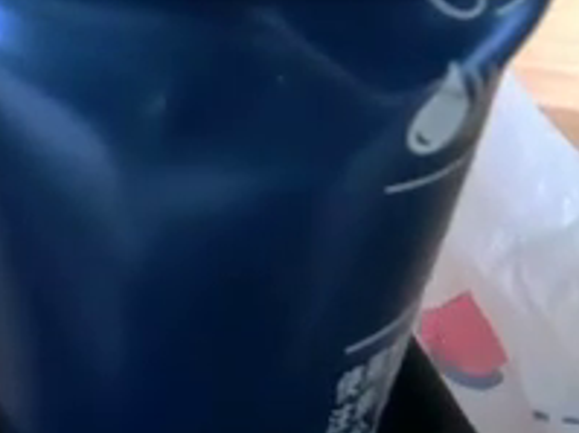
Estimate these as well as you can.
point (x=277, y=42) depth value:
5cm
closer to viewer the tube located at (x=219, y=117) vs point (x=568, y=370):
the tube located at (x=219, y=117)
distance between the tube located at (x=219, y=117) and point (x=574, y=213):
18cm
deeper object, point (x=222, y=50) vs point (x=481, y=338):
point (x=481, y=338)
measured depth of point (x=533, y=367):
21cm
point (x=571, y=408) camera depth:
20cm
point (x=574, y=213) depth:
22cm
